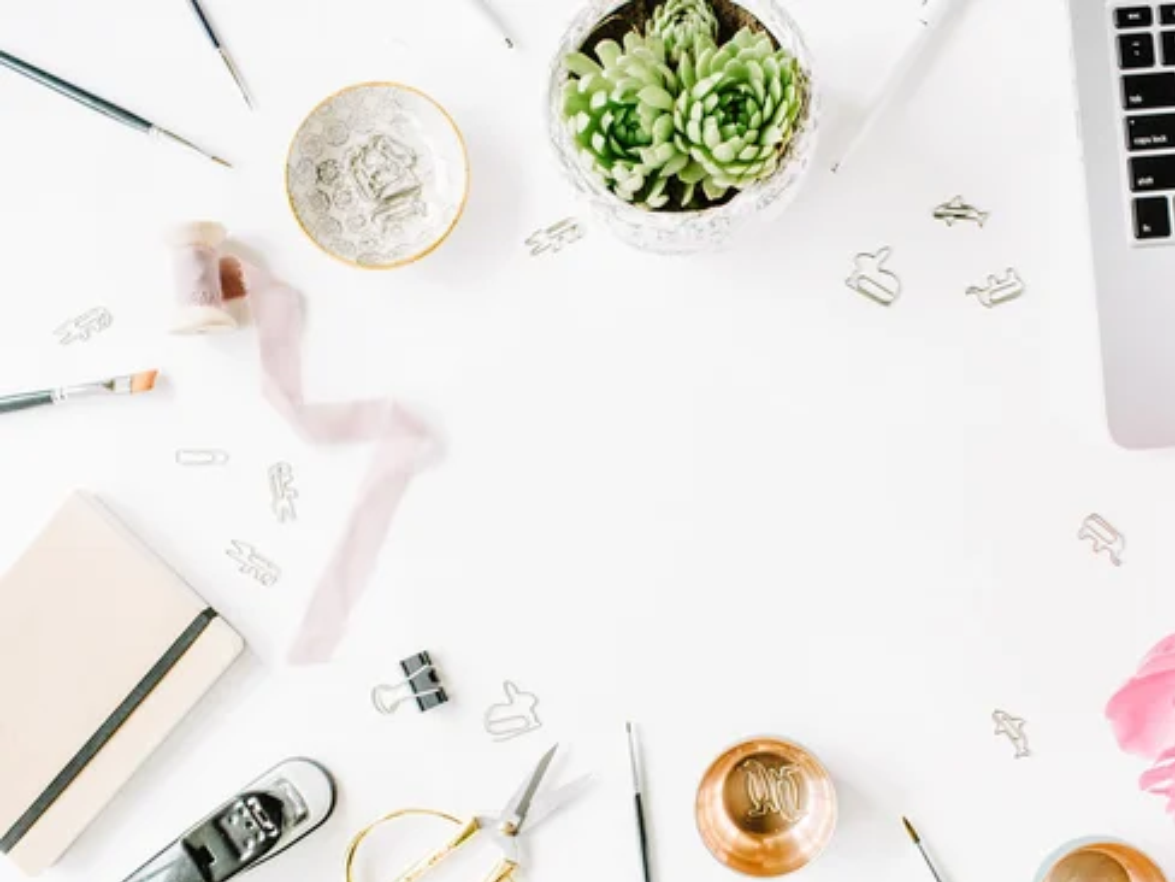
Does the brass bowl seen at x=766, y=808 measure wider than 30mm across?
Yes
